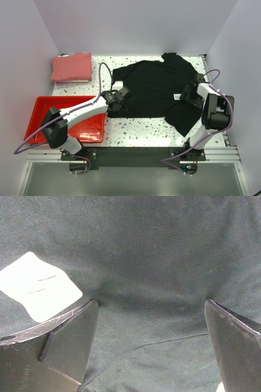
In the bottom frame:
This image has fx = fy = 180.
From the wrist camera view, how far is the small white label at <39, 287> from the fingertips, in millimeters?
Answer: 87
